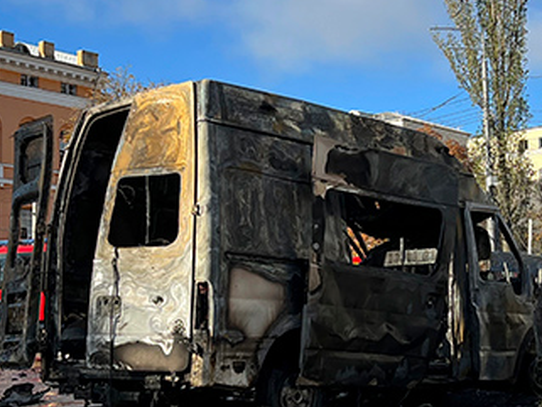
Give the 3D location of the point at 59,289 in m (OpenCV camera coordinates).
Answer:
(-1.97, 0.81, 8.78)

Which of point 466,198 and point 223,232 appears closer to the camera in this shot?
point 223,232

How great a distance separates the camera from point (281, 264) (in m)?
8.10

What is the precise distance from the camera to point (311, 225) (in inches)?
327

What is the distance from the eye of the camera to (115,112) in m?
8.64

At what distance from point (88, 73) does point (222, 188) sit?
47725 mm

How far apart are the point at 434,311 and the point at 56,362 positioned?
3.66 meters

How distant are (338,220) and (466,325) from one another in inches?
76.1

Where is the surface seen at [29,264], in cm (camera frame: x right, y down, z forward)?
(-236, 60, 923)

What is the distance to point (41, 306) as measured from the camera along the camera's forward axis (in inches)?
346

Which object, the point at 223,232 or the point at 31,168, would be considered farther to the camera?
the point at 31,168

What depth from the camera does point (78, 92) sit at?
54080 mm

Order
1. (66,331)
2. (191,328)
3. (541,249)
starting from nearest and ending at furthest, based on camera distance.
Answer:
(191,328) → (66,331) → (541,249)

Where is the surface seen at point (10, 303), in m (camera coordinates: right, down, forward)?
(-2.67, 1.03, 9.69)

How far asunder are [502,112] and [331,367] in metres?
19.7

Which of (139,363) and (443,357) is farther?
(443,357)

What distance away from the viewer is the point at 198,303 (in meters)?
7.61

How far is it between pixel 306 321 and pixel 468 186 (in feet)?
8.96

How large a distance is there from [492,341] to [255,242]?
3.06 meters

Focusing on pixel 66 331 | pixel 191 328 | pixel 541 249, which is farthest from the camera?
pixel 541 249

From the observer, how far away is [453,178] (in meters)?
9.69

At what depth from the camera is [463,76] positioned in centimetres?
2687

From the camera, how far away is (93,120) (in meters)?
8.79
